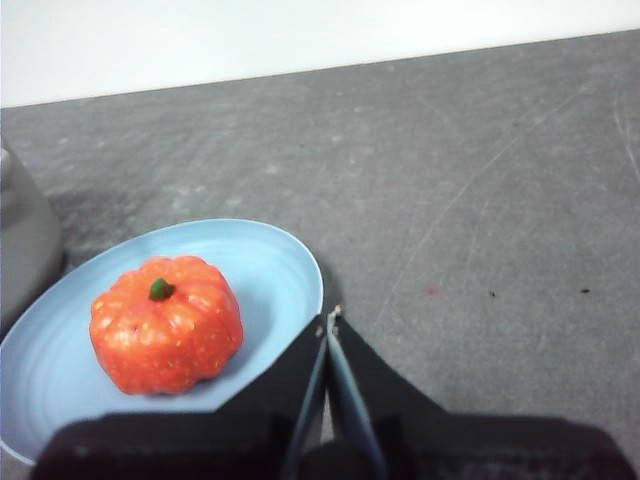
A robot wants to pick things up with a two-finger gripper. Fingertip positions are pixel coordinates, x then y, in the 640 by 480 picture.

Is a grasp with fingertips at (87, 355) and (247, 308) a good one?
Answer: Yes

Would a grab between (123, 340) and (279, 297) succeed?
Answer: No

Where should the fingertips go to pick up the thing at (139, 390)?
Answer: [[87, 368], [240, 286]]

